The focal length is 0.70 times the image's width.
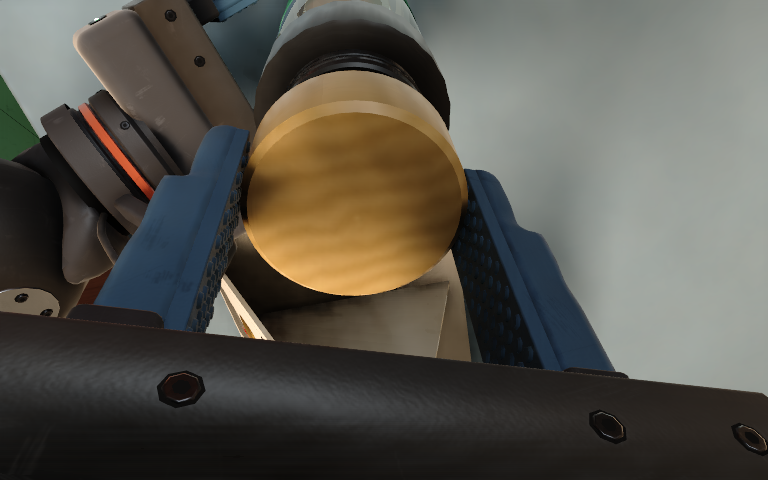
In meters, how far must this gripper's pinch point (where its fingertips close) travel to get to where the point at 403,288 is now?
0.302

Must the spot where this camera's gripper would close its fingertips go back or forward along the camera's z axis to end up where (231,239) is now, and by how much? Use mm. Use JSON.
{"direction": "back", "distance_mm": 26}

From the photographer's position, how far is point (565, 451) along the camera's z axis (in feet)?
0.203

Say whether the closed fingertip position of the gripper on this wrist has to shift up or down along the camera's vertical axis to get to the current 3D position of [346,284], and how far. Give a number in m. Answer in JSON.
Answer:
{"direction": "down", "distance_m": 0.029}

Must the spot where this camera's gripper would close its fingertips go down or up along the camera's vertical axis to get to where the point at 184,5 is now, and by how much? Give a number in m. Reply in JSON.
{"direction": "up", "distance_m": 0.081}

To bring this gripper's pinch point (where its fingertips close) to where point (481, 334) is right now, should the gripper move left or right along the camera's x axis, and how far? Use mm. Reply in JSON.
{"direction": "right", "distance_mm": 30}

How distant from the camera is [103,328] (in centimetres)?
6.2

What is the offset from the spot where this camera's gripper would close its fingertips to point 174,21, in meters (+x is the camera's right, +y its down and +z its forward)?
(-0.079, -0.075, 0.075)

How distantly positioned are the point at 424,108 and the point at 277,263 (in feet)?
0.182

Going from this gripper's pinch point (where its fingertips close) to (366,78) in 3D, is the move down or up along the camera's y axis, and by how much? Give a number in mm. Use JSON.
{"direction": "up", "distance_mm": 23}

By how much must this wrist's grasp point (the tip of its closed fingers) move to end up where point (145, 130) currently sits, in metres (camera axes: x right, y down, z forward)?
(-0.094, -0.030, 0.081)

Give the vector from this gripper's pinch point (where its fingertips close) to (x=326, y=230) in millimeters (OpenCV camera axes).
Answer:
(-6, 14, -13)

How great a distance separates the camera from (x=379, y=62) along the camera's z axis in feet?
0.523

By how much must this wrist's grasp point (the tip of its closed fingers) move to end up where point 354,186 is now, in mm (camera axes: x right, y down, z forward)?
(1, 4, -20)

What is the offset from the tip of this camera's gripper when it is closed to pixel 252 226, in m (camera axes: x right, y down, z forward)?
(-0.025, 0.013, -0.015)

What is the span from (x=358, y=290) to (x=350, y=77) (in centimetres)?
5.7

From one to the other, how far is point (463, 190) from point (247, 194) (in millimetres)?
53

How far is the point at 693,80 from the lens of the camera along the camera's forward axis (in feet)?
1.189

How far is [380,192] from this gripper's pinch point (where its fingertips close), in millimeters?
20

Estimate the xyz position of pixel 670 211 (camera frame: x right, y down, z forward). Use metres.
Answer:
(0.225, -0.022, 0.424)
